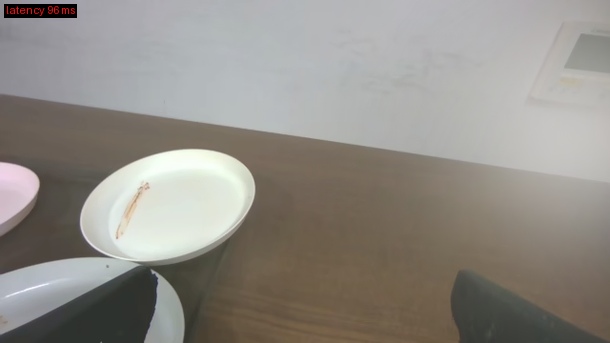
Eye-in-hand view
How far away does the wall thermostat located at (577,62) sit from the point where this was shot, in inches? approx. 20.0 inches
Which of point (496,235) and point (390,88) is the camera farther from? point (390,88)
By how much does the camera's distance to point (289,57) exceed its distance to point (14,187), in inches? approx. 7.3 inches
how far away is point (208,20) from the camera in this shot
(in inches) approx. 21.7 inches
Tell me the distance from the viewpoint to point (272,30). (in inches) approx. 21.6 inches
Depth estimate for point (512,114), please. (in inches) approx. 22.4 inches
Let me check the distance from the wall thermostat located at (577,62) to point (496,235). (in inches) approx. 13.5 inches
